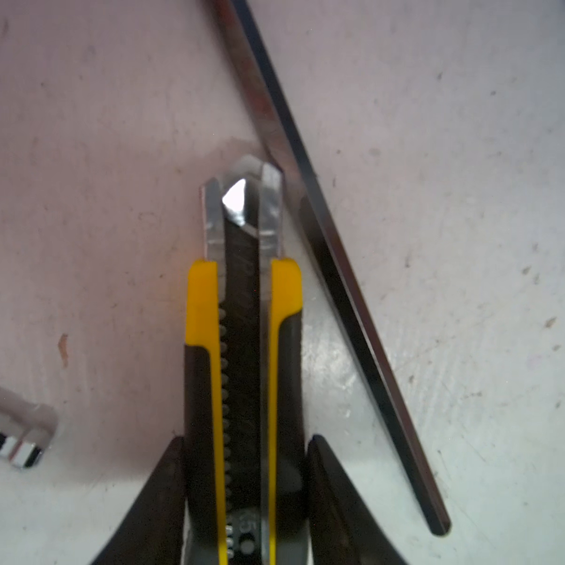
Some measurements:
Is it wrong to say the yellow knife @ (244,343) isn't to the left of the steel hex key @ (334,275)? yes
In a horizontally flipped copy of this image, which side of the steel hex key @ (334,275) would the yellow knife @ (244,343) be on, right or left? right
